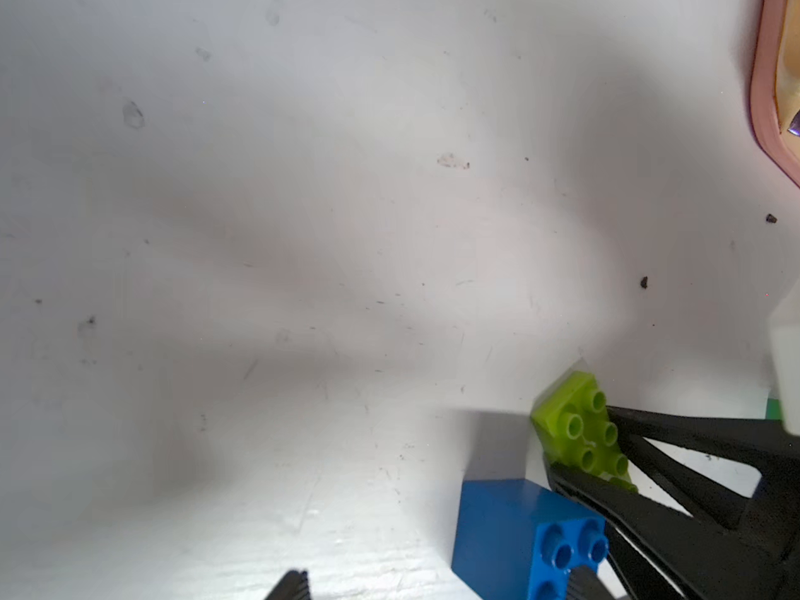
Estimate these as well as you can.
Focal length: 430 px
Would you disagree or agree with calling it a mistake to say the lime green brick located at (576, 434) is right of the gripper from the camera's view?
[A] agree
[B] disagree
[B]
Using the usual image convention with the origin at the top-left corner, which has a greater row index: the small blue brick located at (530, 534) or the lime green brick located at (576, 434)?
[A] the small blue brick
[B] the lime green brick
[A]
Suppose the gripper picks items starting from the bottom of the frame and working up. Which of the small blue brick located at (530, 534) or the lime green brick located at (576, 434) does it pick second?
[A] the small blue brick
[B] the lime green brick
[B]
